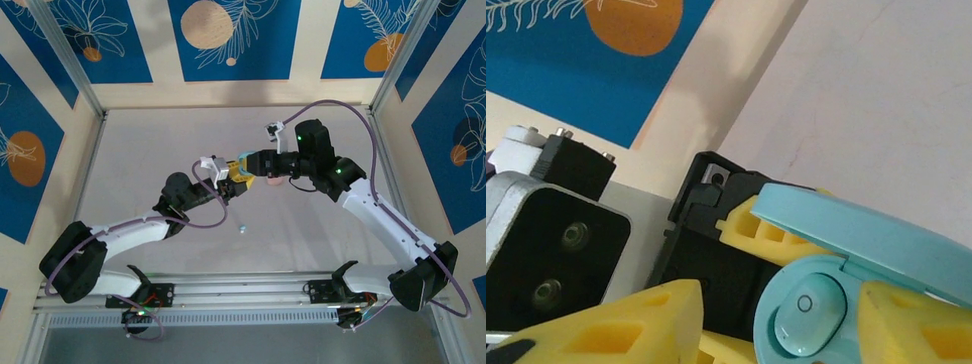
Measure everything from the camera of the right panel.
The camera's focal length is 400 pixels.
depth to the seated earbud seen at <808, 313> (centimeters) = 10
